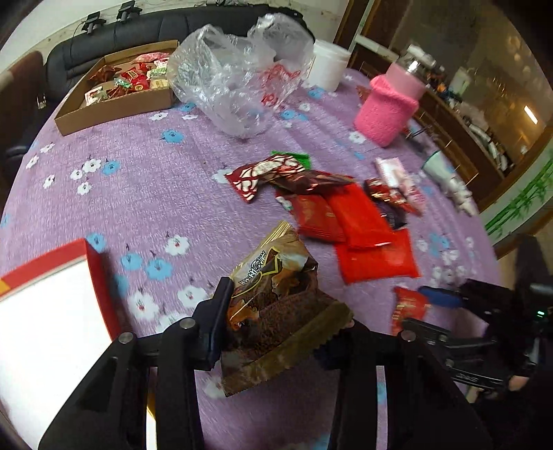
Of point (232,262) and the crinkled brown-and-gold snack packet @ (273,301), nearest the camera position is the crinkled brown-and-gold snack packet @ (273,301).
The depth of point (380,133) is twenty-eight centimetres.
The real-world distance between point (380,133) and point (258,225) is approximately twenty-six centimetres.
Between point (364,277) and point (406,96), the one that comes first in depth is point (364,277).
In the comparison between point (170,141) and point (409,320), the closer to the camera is point (409,320).
